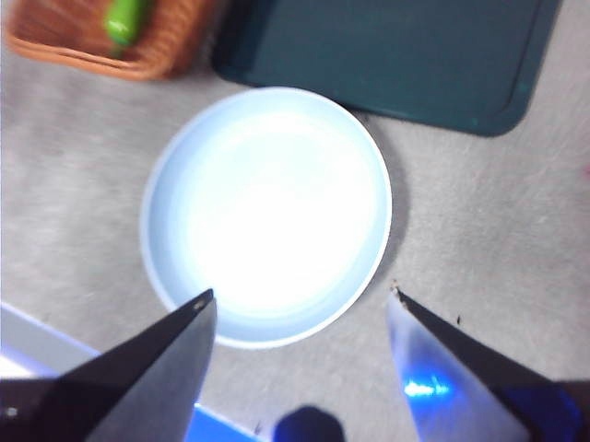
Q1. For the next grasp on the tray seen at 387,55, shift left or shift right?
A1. right

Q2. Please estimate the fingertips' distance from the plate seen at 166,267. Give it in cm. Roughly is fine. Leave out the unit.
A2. 25

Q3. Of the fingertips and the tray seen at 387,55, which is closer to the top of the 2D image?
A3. the tray seen at 387,55

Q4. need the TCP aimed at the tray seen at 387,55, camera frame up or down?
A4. up

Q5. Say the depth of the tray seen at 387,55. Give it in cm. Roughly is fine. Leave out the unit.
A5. 33

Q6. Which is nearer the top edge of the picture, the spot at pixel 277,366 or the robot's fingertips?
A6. the robot's fingertips

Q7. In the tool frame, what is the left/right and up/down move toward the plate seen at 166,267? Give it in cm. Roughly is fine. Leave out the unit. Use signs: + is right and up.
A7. (-11, -9)

